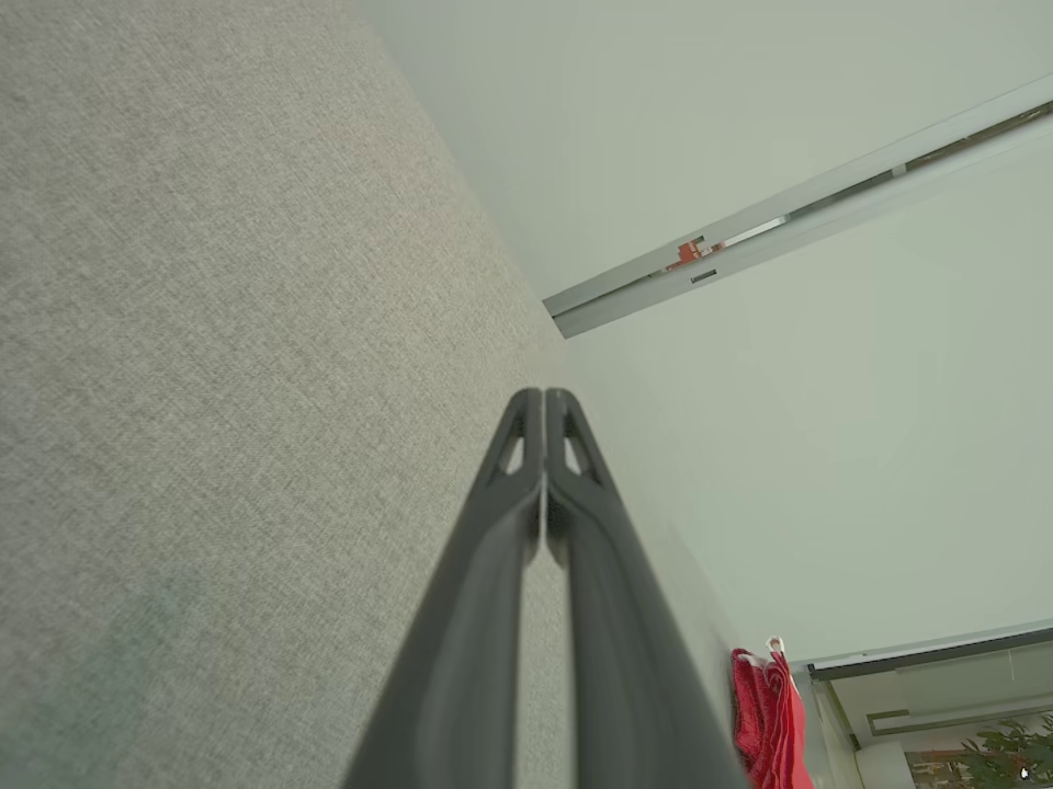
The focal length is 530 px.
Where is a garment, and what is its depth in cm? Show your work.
Position in the image: (768, 712)
Opposite edges: (735, 718), (804, 712)
Span in pixels = √((804 - 735)² + (718 - 712)²) = 69 px
True span ≈ 6.3 cm
Distance = focal length · true span / span in pixels = 530 · 6.3 / 69 = 48.4 cm
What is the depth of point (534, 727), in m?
0.243
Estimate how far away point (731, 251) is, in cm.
71.6
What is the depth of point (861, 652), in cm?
112.5
